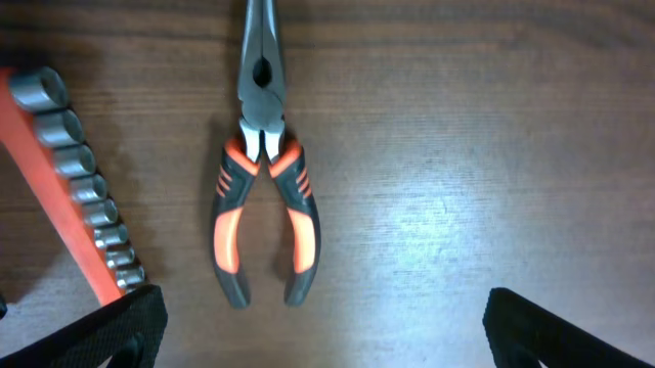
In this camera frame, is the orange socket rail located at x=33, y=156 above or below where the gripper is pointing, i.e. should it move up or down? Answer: Up
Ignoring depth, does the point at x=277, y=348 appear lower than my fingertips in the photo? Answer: Yes
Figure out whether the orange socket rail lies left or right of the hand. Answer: Left
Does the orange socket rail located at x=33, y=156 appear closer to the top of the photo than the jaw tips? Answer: Yes
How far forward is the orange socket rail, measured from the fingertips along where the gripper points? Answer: About 5.0 cm
